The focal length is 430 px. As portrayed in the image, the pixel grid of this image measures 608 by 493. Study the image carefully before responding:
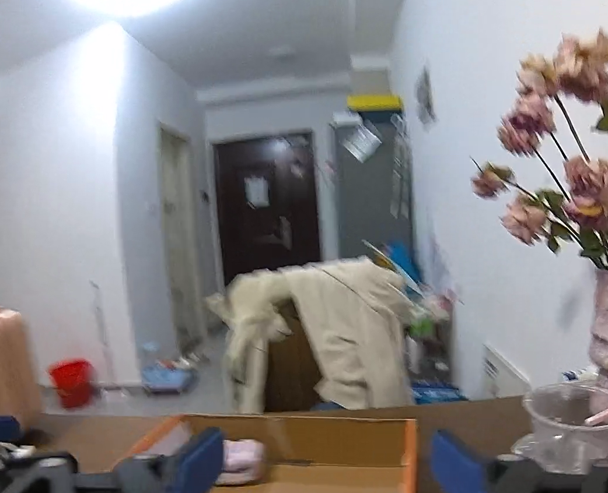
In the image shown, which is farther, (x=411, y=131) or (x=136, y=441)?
(x=411, y=131)

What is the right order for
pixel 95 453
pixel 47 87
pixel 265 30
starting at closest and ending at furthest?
pixel 95 453 → pixel 47 87 → pixel 265 30

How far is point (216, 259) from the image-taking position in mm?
4932

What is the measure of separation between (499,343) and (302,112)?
393.8 cm

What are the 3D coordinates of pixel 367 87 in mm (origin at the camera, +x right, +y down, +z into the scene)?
(534, -1444, 3677)

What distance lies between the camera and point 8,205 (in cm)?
281.9

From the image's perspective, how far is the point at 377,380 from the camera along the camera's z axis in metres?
1.122

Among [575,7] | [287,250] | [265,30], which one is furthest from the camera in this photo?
[287,250]

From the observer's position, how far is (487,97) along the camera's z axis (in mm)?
1324

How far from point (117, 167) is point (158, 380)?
4.956 ft

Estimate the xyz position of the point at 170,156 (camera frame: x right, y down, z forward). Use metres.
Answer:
(-1.291, -0.915, 4.062)

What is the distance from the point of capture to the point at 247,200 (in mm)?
4913

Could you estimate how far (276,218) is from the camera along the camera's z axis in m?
4.894

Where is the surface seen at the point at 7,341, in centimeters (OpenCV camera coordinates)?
(-53.3, 13.8, 63.3)

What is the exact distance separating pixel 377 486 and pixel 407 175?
279.5 cm

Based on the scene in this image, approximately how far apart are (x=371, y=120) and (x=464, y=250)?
164.7 centimetres

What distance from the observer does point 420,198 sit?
2.733 meters

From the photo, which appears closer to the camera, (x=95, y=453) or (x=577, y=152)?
(x=95, y=453)

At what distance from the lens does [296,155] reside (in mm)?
4837

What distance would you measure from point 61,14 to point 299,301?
2.731 metres

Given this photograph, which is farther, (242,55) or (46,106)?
(242,55)

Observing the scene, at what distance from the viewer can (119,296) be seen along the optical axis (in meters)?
2.793

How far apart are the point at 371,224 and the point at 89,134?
214.0 cm
